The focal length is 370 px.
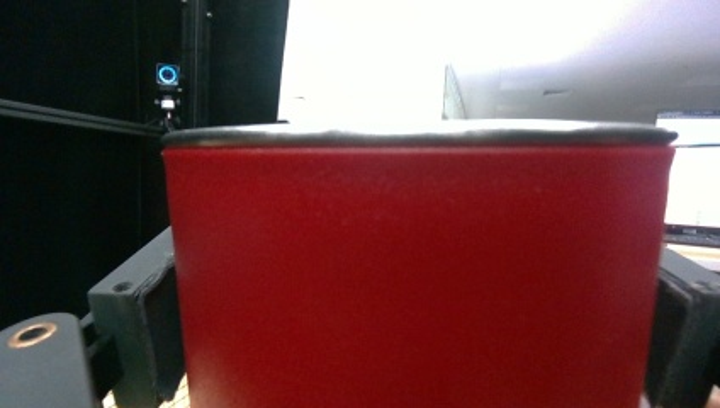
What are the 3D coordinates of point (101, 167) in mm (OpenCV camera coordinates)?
(-862, -121, 1223)

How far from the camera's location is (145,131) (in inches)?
52.45

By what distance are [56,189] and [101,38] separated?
50.8 cm

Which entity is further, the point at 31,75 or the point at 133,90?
the point at 133,90

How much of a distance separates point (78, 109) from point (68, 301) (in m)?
0.607

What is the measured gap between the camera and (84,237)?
119.0cm

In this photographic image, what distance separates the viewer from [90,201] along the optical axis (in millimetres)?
1201

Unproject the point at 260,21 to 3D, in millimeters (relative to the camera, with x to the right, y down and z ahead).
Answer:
(-389, -720, 1451)

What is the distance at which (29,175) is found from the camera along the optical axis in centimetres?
103.7

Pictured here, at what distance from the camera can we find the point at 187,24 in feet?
4.814

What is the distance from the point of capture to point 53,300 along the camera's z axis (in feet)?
3.686

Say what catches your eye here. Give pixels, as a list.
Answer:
- red cup (416, 274)

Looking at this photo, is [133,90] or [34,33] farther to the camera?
[133,90]

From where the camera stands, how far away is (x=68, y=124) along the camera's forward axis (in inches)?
43.14

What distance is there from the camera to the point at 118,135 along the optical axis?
1266mm

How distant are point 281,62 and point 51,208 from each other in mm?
895

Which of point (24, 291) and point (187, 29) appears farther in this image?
point (187, 29)

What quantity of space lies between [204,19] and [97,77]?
499 millimetres
